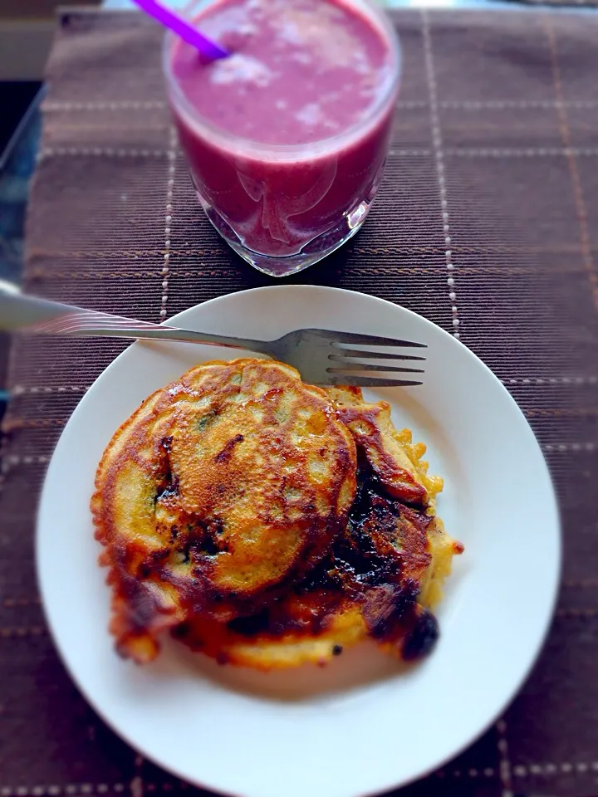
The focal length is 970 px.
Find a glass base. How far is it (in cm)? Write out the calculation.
Location: (300, 257)
Edges: (228, 244), (358, 229)
Span in pixels = √((358 - 228)² + (244 - 229)²) = 131 px
Actual span ≈ 6.2 cm
Distance from the camera = focal length · actual span / span in pixels = 970 · 6.2 / 131 = 45.9 cm
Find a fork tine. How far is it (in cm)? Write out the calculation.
Location: (369, 339)
Edges: (322, 330), (426, 345)
Span in pixels = √((426 - 322)² + (345 - 330)²) = 105 px
Actual span ≈ 4.7 cm
Distance from the camera = focal length · actual span / span in pixels = 970 · 4.7 / 105 = 43.4 cm
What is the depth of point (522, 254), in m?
0.49
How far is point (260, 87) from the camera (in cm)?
37.8
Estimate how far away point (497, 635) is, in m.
0.40
